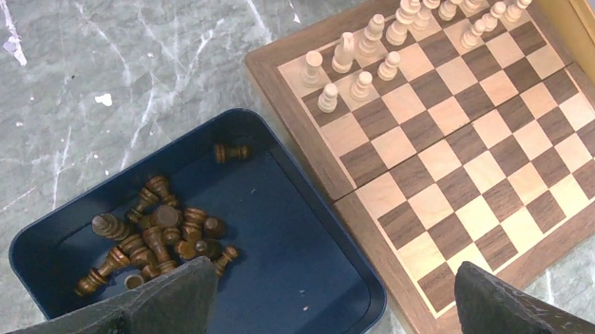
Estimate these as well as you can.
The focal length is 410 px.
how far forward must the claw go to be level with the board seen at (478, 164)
approximately 7.2in
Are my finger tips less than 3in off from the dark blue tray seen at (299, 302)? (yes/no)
no
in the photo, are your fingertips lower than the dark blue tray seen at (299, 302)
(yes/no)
no
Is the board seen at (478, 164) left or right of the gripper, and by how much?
right 4.6in
